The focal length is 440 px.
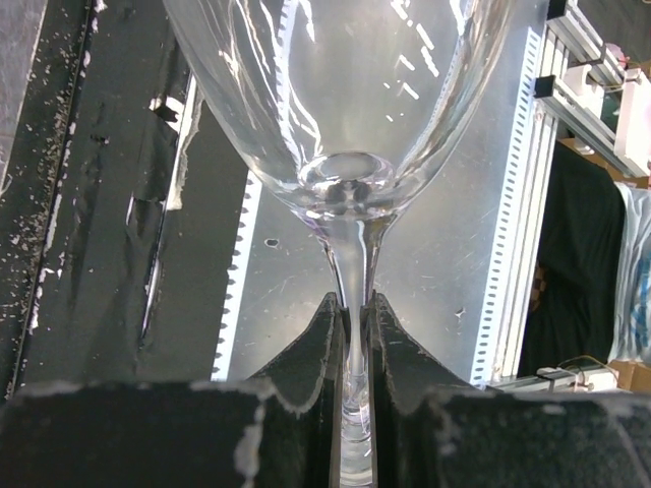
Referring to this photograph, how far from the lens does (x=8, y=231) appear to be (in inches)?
10.06

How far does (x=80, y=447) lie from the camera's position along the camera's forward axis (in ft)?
0.10

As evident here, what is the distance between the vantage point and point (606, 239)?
867 millimetres

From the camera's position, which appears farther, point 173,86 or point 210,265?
point 210,265

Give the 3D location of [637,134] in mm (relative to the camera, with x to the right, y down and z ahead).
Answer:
(535, -188, 707)

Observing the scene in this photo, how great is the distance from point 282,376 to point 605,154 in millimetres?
826

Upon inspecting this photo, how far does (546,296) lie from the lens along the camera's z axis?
3.046 feet

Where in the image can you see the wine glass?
(331, 81)

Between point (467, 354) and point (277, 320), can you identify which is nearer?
point (277, 320)

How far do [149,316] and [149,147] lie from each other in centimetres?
11.0

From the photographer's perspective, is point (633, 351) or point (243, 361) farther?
point (633, 351)

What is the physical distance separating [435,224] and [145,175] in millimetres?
298

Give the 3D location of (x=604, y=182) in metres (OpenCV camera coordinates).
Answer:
(0.582, -0.128, 0.867)

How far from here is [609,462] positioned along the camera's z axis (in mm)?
28

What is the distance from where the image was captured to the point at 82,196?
0.27 meters

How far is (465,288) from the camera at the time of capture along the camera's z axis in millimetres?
520

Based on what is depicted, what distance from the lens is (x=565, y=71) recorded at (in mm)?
631

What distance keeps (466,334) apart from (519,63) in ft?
1.17
